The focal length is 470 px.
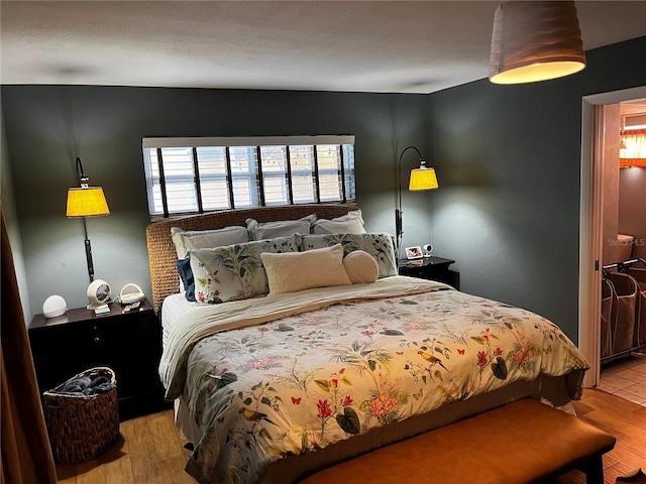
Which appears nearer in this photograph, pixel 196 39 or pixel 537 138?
pixel 196 39

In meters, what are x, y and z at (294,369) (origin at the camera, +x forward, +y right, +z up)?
(1.97, -0.12, -0.54)

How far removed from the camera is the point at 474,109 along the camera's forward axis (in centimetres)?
414

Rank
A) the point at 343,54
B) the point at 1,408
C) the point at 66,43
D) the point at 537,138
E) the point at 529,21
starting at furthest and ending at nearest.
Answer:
the point at 537,138
the point at 343,54
the point at 66,43
the point at 529,21
the point at 1,408

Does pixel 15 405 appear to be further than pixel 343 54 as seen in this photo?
No

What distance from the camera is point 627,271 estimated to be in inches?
162

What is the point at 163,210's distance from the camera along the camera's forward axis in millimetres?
3732

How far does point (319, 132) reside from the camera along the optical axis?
423cm

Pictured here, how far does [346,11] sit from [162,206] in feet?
7.45

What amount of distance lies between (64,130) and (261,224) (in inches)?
63.0

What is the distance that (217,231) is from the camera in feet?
11.9

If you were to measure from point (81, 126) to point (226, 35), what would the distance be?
5.46 ft

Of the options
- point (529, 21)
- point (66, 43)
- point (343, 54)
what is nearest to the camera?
point (529, 21)

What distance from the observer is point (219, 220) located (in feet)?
12.5

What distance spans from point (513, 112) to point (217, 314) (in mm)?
2793

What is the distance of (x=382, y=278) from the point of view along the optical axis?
3.53m

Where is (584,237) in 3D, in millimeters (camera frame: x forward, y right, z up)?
(3289, 1843, 32)

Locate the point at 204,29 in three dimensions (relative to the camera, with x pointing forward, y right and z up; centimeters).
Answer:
(226, -57, 103)

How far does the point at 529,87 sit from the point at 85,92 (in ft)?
10.9

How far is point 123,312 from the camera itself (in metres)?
3.24

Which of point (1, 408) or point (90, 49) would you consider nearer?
point (1, 408)

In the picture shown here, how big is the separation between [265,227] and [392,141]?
165cm

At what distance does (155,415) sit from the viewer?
3.34 m
